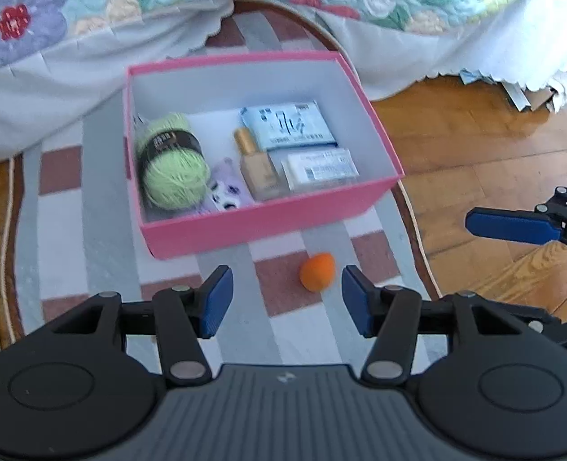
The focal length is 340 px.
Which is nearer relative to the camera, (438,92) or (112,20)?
(112,20)

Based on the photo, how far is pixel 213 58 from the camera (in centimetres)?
36.0

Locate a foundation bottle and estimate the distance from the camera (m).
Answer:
(258, 169), 0.409 m

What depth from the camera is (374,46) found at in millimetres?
441

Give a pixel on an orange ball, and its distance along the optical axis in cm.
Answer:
[317,271], 37.7 cm

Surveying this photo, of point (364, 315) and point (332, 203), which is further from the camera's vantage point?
point (332, 203)

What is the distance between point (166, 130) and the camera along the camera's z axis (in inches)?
13.75

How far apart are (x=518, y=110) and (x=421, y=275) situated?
0.65 m

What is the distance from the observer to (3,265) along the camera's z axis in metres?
0.31

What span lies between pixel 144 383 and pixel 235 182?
35.0 centimetres

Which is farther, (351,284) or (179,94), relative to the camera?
(179,94)

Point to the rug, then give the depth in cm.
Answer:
(70, 241), 35.0 cm

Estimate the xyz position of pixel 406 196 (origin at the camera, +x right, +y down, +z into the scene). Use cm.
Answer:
(19.0, -5.0, 49.2)

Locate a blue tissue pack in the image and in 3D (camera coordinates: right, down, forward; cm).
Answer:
(285, 126), at (0.3, -14.5, 45.6)

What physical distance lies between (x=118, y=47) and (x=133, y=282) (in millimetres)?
316

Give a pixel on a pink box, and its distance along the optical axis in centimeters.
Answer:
(263, 223), 35.4 centimeters

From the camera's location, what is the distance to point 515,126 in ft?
2.22

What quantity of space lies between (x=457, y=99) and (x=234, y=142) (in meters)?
0.52

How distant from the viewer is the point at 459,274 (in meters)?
0.47

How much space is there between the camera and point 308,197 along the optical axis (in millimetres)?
322

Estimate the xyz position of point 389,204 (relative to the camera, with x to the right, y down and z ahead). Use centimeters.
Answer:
(15.7, -3.7, 48.0)

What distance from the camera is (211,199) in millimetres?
375

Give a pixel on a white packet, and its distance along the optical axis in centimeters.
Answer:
[321, 171], 39.9 centimeters
